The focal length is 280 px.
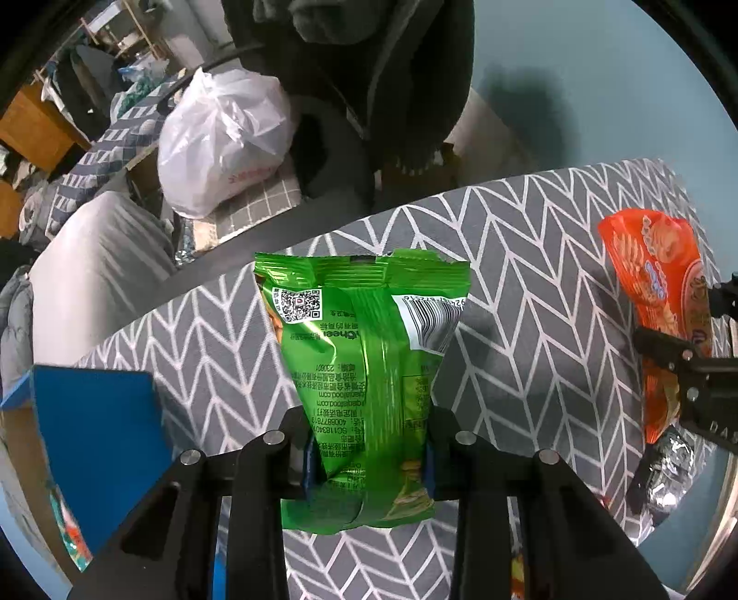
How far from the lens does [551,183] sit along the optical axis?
165mm

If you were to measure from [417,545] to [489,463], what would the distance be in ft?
0.42

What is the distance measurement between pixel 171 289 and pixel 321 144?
371mm

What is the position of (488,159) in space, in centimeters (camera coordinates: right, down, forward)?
(33.2, -41.3, 64.4)

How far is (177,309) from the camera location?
17.6cm

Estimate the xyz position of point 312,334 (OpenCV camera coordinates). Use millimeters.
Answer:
(-15, 6, 77)

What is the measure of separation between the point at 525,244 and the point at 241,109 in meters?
0.42

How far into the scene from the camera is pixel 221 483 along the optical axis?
63 mm

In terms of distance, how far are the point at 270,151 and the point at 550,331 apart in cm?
43.2

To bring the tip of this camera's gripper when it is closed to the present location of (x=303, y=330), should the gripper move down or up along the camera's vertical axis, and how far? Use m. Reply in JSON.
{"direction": "up", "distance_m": 0.029}

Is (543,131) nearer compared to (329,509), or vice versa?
(329,509)

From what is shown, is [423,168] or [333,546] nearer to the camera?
[333,546]

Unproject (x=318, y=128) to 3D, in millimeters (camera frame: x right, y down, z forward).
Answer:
(-94, -351, 459)

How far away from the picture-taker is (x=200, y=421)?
0.16m

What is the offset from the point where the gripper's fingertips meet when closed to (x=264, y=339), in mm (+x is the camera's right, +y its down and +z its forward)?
(-63, -17, 35)

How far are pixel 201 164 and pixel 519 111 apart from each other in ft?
2.02

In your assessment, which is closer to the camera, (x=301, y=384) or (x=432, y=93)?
(x=301, y=384)

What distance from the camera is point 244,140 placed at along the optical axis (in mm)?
333

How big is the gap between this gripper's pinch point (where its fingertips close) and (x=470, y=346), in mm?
66

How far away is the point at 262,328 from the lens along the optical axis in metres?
0.17

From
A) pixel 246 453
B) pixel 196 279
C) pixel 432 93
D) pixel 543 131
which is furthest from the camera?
pixel 543 131

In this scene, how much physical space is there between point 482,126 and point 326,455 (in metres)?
0.80

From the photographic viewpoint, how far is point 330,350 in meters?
0.07

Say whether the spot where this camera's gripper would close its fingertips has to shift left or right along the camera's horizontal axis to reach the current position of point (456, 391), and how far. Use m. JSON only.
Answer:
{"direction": "right", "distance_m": 0.051}

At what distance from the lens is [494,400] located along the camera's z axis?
147mm

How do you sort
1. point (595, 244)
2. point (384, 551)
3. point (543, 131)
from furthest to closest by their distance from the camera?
1. point (543, 131)
2. point (595, 244)
3. point (384, 551)

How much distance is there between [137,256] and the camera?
745 mm
